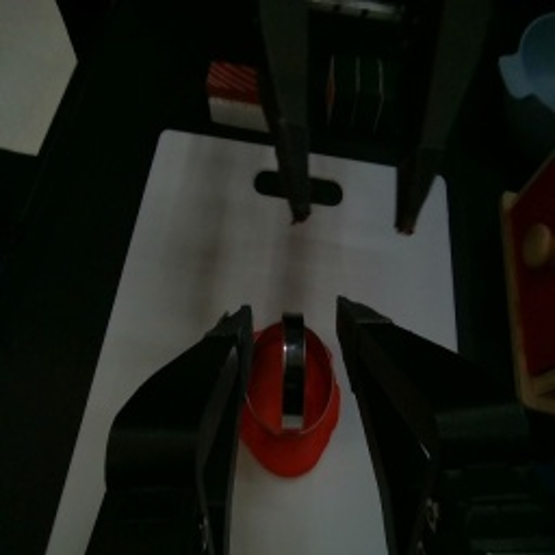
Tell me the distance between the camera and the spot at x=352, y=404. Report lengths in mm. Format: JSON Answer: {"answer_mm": 237}
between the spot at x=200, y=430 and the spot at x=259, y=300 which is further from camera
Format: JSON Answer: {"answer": "spot at x=259, y=300"}
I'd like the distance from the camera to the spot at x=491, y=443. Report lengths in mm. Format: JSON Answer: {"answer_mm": 71}
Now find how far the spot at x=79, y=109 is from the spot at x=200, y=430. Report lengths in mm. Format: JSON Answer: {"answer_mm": 331}
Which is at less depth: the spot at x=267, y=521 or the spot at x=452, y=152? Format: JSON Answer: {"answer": "spot at x=267, y=521"}
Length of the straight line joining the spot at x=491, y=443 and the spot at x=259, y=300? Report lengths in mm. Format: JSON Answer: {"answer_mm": 199}
